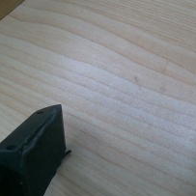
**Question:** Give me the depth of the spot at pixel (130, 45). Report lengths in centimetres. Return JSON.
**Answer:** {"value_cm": 13.3}

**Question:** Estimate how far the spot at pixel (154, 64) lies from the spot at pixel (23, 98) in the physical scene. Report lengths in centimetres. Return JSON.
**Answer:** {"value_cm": 7.7}

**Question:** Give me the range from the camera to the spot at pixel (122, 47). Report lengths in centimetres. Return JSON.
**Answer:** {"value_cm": 13.3}

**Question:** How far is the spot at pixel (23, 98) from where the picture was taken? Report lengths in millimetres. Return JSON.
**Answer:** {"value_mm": 122}

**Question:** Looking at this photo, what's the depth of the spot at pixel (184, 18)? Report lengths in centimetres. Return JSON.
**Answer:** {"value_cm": 14.0}

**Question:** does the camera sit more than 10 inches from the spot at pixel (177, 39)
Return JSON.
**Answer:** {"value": false}

